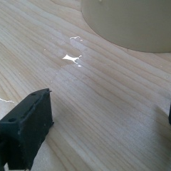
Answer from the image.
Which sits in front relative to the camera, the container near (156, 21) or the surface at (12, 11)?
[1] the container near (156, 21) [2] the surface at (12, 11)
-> 1
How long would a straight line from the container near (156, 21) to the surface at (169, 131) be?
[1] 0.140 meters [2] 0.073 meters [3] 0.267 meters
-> 2
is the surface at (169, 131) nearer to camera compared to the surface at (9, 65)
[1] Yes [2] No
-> 1
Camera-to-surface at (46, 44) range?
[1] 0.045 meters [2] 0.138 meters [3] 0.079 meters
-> 2
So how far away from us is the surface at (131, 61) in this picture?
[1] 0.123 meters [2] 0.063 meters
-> 1
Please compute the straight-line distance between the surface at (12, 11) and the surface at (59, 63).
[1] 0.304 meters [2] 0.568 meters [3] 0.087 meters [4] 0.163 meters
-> 3
